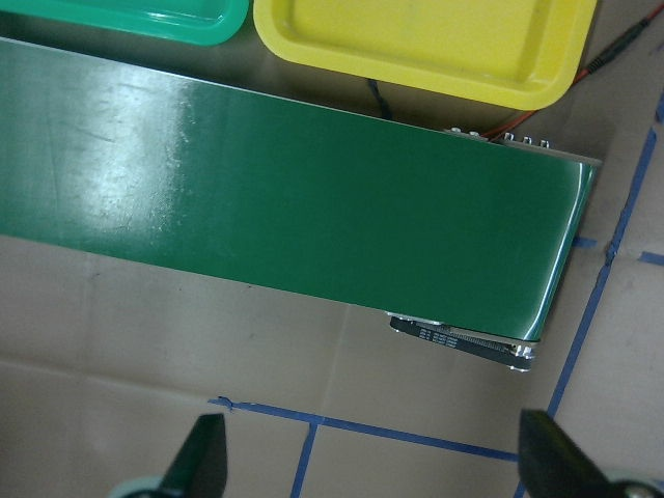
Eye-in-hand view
what is distance of pixel column 297, row 161 to the camera
Measure in centimeters. No need to be exact.
Answer: approximately 37 cm
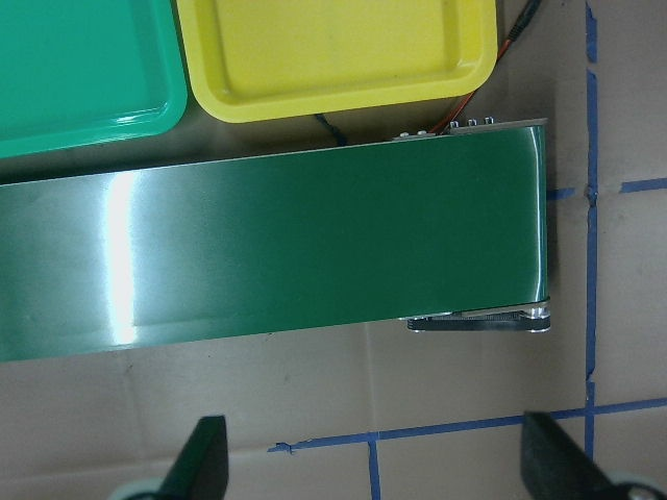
what is distance of pixel column 31, row 478 to the camera
Measure in centimeters. No need to be exact.
Answer: approximately 52 cm
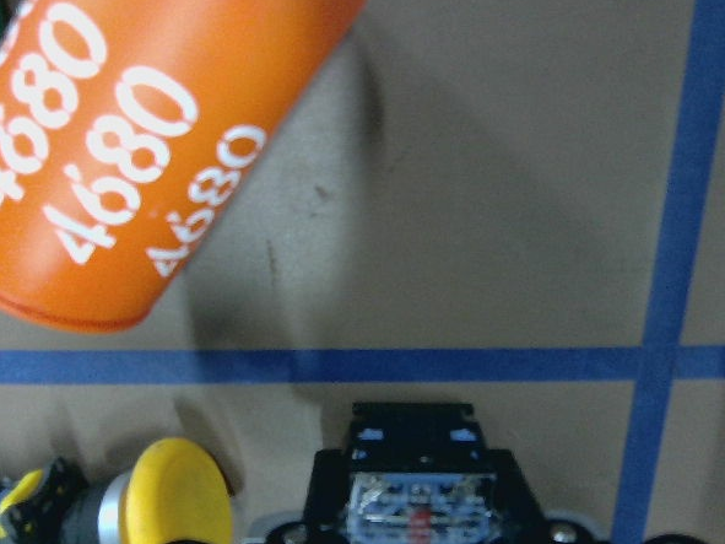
what is distance of pixel column 533, row 317 to the camera
Measure in centimeters. No need to be exact.
Answer: approximately 16 cm
